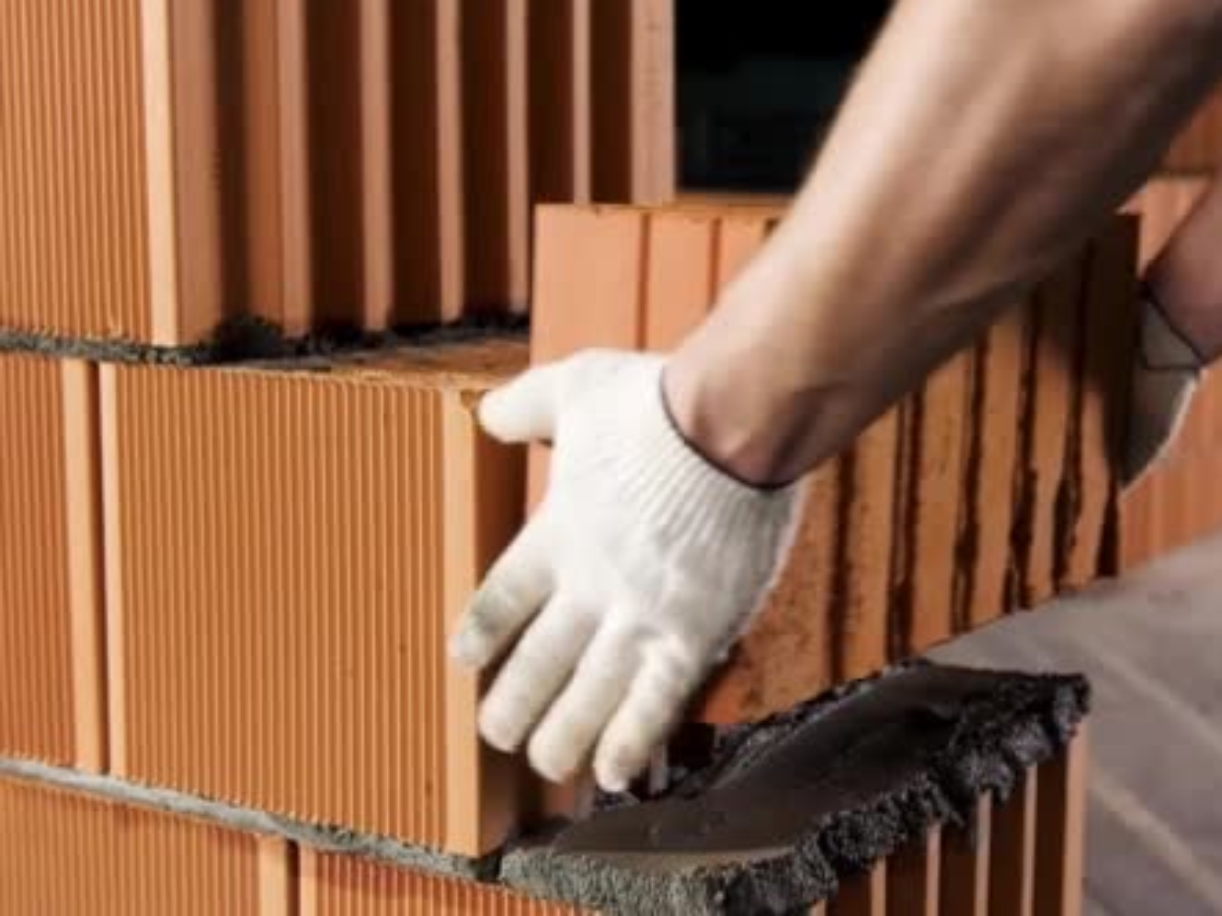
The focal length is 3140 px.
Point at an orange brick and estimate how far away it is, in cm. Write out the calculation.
Location: (900, 473)
Opposite edges: (536, 257), (1093, 572)
Size in pixels = sqrt((1093 - 536)**2 + (572 - 257)**2) = 640 px
Actual size ~ 30.7 cm
Distance = focal length * actual size / size in pixels = 3140 * 30.7 / 640 = 150.6 cm
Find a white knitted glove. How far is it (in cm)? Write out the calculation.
Location: (611, 572)
Opposite edges: (566, 776), (649, 357)
Size in pixels = sqrt((649 - 566)**2 + (776 - 357)**2) = 427 px
Actual size ~ 18.7 cm
Distance = focal length * actual size / size in pixels = 3140 * 18.7 / 427 = 137.5 cm
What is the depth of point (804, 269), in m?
1.291
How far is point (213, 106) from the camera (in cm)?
160.9
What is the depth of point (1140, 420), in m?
1.704
